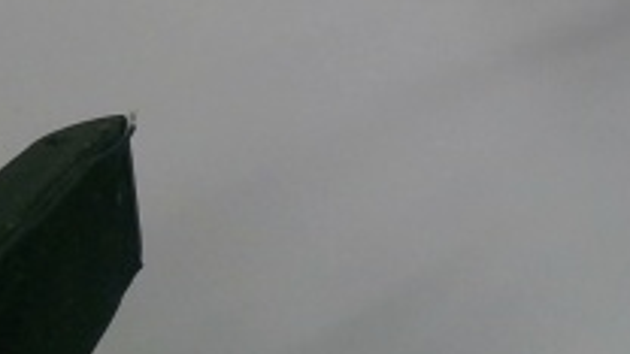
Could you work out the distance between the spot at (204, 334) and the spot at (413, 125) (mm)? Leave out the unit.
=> 107
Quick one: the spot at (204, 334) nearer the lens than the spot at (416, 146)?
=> Yes.
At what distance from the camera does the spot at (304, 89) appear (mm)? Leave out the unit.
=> 258
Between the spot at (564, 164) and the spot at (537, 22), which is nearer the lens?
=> spot at (564, 164)
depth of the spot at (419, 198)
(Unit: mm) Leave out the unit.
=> 222
